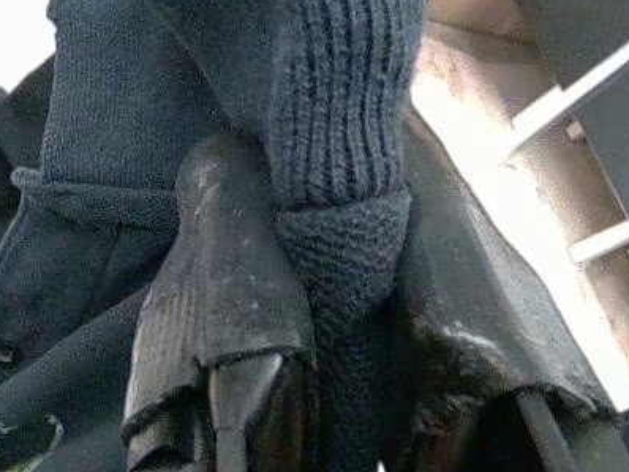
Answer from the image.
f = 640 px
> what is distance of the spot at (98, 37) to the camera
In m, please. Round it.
Approximately 0.12 m.
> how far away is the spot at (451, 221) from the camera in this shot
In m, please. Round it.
Approximately 0.06 m.
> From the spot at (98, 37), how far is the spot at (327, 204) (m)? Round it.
Approximately 0.08 m.
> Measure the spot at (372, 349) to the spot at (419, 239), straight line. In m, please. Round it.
Approximately 0.01 m.
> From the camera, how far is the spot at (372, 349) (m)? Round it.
Approximately 0.06 m.
